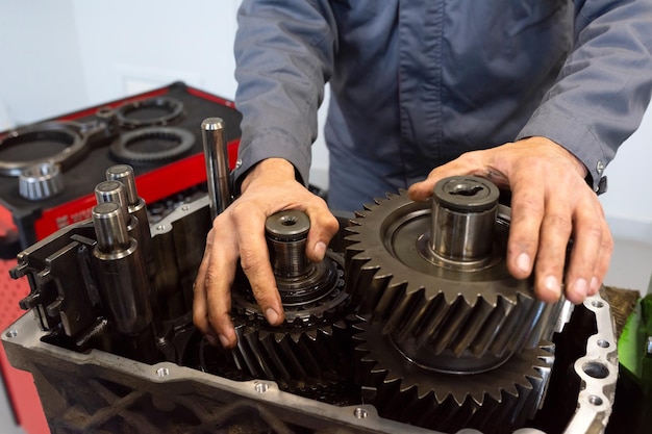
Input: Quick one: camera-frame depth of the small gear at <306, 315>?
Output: 81.9 centimetres
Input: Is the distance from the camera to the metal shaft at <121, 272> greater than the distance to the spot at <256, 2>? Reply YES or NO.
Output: NO
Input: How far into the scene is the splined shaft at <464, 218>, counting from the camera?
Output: 71.4 centimetres
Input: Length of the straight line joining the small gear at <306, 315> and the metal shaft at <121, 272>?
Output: 16.2 centimetres
